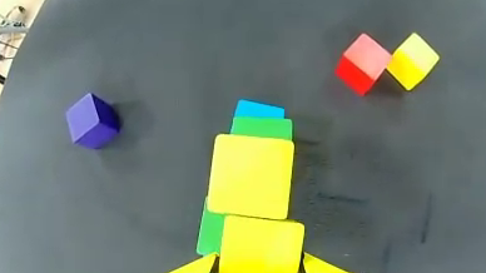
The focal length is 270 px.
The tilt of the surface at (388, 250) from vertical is 90°.
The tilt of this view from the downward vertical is 15°.
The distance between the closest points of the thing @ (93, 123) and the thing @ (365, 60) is 17.5cm.
